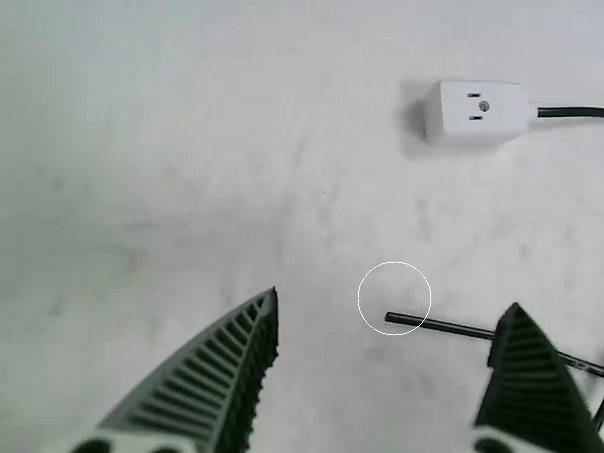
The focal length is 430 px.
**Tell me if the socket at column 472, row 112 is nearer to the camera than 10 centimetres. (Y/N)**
N

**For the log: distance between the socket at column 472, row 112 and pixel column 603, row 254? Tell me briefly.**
Somewhere around 10.9 centimetres.

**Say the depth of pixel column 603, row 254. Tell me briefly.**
23.6 centimetres from the camera.

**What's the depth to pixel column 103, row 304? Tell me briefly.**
Roughly 20.7 centimetres from the viewpoint.

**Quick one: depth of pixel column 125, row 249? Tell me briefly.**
Maybe 21.4 centimetres.

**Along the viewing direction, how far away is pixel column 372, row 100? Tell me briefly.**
About 24.1 centimetres.

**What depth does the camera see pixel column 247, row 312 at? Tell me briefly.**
Estimated at 11.2 centimetres.

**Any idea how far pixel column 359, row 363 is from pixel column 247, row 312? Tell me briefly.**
Straight line: 11.8 centimetres.

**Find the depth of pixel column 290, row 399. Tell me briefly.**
20.6 centimetres.

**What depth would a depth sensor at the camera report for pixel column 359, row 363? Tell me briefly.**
The depth is 21.2 centimetres.

